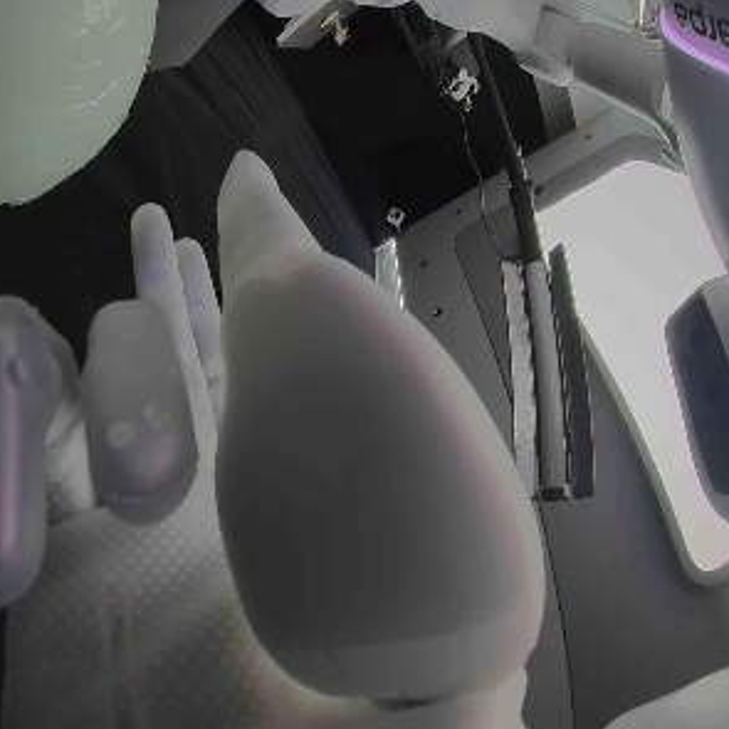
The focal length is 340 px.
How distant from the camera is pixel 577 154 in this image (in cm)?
227.1

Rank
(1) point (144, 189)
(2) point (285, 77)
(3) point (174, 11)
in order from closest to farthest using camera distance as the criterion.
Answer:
(3) point (174, 11)
(1) point (144, 189)
(2) point (285, 77)

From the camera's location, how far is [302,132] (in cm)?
227.9

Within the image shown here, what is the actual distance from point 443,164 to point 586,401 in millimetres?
2587

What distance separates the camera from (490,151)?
250.9 cm

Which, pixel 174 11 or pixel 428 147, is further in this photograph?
pixel 428 147

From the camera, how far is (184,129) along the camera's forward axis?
95.7 cm

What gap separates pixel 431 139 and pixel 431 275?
0.94 m

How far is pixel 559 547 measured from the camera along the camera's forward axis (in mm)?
1233

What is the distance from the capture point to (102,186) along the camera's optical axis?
0.59m

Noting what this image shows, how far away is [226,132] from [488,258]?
1814 millimetres

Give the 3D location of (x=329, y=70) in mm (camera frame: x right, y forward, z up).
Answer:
(-197, 2220, 1867)

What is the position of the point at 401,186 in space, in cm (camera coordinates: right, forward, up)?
(37.0, 282.9, 126.2)

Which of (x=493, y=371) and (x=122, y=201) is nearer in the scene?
(x=122, y=201)

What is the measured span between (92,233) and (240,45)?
71.69 inches

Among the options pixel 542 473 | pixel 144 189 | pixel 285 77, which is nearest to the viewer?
pixel 542 473

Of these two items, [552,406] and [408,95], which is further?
[408,95]

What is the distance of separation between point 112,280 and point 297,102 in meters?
2.43

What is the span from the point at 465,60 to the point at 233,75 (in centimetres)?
151.2

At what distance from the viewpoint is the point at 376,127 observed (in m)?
2.50

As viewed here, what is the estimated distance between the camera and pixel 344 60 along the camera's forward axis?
7.090ft

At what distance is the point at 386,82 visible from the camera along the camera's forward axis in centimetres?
224.4

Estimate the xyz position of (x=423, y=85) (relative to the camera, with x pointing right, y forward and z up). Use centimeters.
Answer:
(54.0, 222.2, 169.9)
